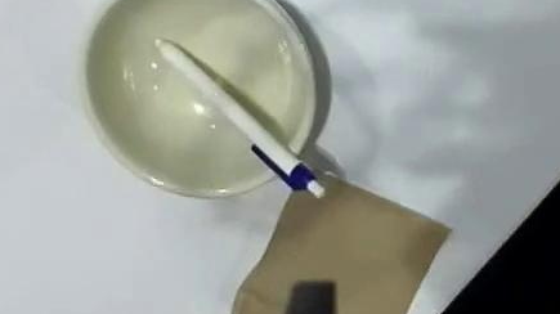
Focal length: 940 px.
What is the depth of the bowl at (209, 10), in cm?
54.2
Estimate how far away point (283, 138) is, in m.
0.565
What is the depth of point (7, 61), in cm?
58.6
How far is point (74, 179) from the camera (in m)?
0.619
